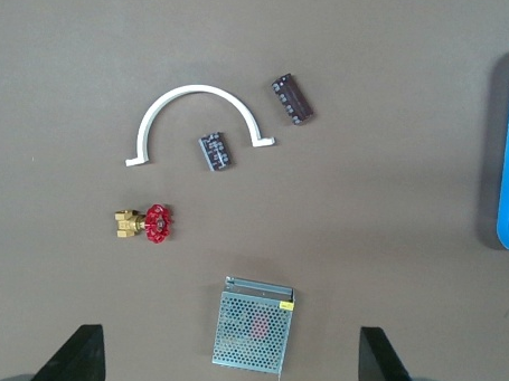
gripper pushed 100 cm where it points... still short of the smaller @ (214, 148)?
No.
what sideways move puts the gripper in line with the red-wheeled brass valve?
Left 12.8 cm.
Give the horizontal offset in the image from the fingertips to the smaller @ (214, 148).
Left 4.8 cm.
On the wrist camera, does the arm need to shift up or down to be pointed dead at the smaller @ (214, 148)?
Up.
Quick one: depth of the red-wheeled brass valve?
Approx. 57.8 cm.
